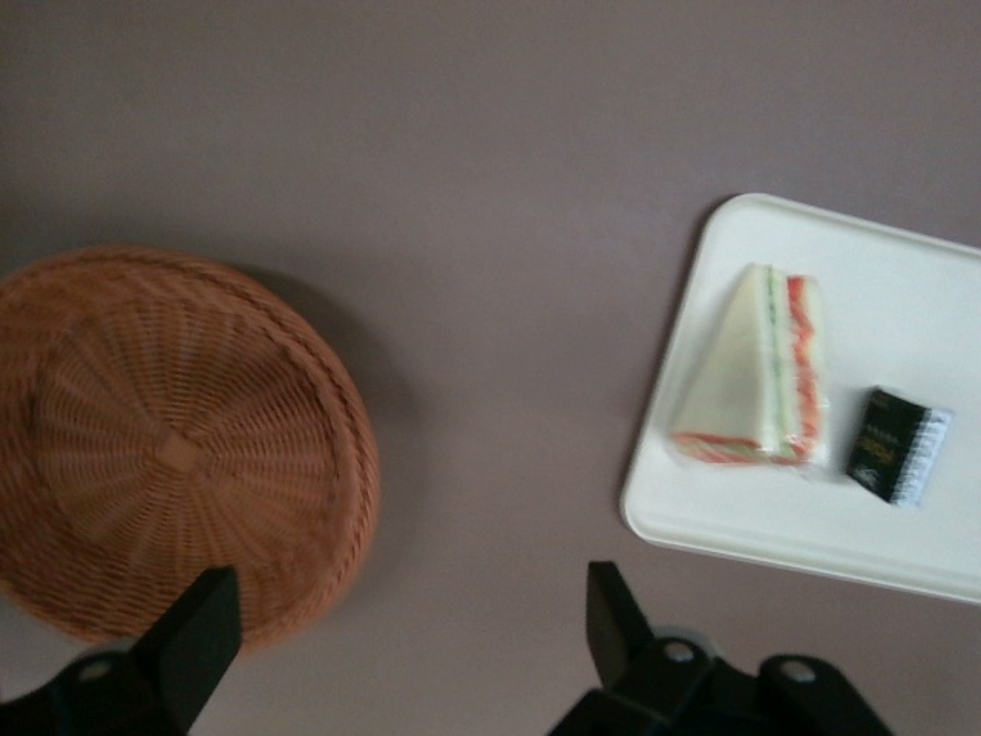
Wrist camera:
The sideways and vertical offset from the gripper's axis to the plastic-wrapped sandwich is 172 mm right and 3 mm up.
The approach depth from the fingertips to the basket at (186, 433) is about 262 mm.
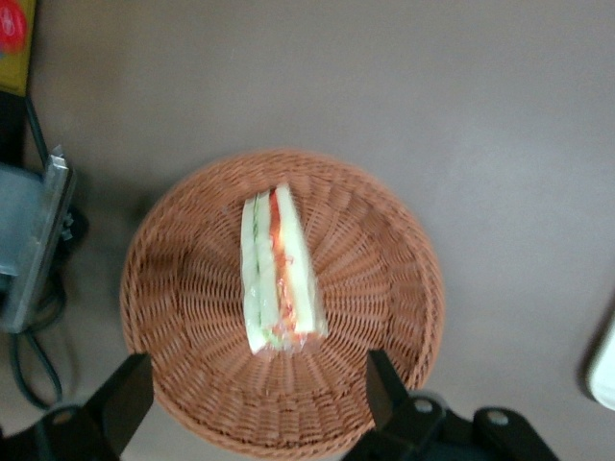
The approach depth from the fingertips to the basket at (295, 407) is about 198 mm.
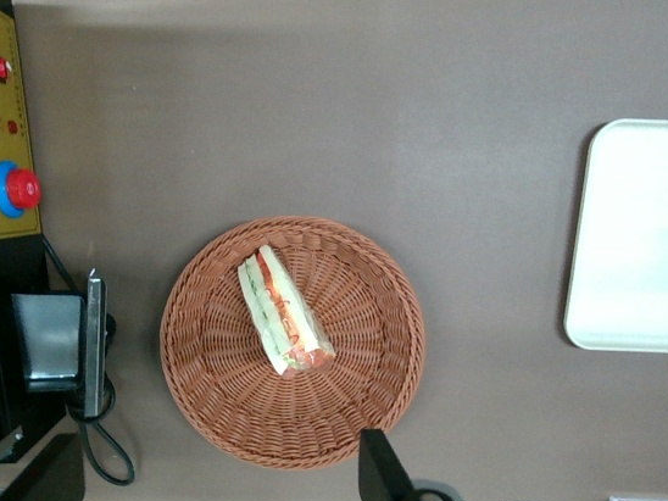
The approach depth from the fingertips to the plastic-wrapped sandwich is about 280 mm.
